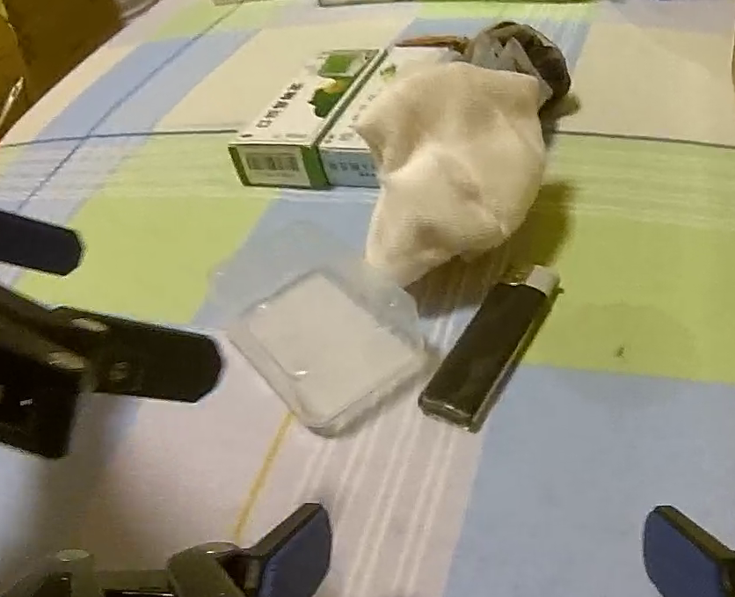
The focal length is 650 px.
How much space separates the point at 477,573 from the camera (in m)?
0.187

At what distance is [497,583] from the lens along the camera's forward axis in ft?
0.601

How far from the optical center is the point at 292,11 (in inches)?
23.10

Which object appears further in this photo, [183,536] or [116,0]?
[116,0]

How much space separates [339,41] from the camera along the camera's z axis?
1.669 feet

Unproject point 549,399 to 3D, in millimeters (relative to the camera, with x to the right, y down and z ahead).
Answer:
(65, 36, 229)

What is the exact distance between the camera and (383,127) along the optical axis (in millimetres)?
255

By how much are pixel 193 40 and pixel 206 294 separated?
0.380 m

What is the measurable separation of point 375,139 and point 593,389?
128 millimetres

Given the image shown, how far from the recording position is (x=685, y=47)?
42.2cm

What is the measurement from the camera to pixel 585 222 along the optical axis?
0.979ft

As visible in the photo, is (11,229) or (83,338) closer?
(83,338)

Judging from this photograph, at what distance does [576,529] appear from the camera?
19.0 cm

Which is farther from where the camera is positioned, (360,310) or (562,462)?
(360,310)

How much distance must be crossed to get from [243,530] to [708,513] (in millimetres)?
156

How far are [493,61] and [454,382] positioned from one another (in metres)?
0.191

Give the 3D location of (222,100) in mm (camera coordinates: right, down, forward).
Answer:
(-111, -147, 471)

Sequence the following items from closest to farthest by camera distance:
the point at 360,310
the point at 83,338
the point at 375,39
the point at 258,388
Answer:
the point at 83,338 < the point at 258,388 < the point at 360,310 < the point at 375,39

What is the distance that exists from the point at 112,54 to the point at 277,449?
1.795 ft

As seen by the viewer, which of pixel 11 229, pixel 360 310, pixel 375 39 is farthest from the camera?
pixel 375 39

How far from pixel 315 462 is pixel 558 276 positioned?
0.124 m

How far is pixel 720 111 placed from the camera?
35.3cm

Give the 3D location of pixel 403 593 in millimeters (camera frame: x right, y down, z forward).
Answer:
(9, 90, 187)
